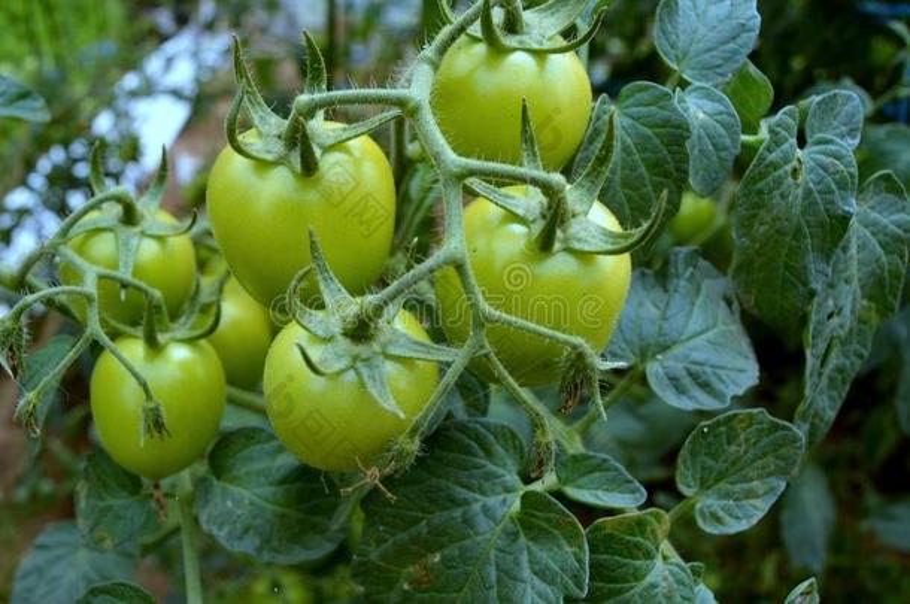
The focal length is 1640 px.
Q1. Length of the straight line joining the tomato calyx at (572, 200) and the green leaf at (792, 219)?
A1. 9.8 cm

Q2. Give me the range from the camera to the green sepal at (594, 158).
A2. 42.1 cm

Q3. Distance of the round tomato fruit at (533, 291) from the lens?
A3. 41.9 cm

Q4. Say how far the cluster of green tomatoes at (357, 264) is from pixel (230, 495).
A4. 11.1 cm

